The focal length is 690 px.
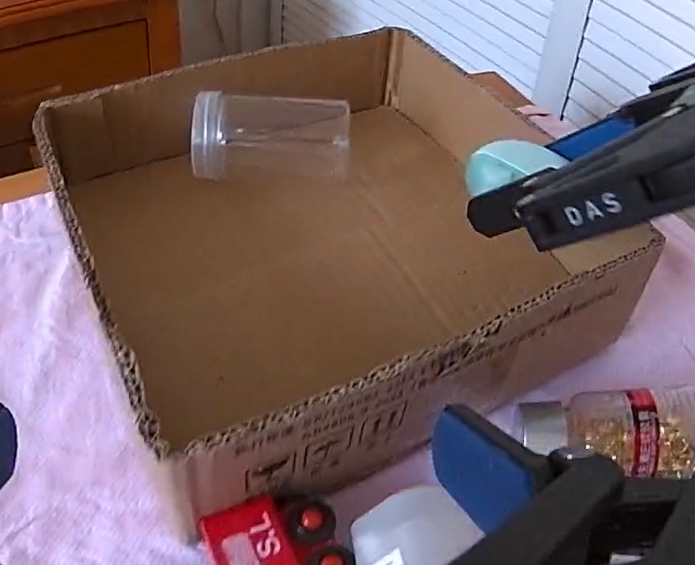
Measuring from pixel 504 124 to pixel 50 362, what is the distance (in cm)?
28.4

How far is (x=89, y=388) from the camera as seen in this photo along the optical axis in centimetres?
31.4

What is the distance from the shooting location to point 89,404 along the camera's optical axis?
12.17 inches

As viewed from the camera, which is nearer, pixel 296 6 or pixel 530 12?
pixel 530 12

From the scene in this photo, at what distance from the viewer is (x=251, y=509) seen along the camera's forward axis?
9.96 inches

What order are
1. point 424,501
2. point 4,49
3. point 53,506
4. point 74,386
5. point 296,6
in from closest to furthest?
point 424,501, point 53,506, point 74,386, point 4,49, point 296,6

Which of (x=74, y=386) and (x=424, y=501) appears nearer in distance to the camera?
(x=424, y=501)

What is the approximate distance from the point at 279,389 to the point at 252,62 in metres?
0.213

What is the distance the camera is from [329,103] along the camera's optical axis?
1.283 feet

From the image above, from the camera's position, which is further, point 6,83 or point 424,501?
point 6,83

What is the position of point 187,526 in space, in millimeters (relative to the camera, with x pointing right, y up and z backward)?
(-58, -94, -248)

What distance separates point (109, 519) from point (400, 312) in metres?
0.174

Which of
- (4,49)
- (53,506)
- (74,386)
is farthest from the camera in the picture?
(4,49)

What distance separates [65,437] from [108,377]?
39 millimetres

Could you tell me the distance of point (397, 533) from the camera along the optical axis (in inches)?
8.96

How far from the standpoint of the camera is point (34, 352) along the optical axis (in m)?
0.325

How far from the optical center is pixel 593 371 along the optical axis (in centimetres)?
35.1

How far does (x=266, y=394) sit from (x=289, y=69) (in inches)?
8.84

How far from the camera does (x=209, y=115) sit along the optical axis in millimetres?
382

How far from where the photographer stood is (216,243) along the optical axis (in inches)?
14.73

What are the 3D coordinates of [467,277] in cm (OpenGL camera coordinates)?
(6.6, 0.2, -37.6)

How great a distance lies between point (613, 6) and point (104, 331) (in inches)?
24.48

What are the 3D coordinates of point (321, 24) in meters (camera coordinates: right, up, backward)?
(-0.038, 0.486, -1.250)
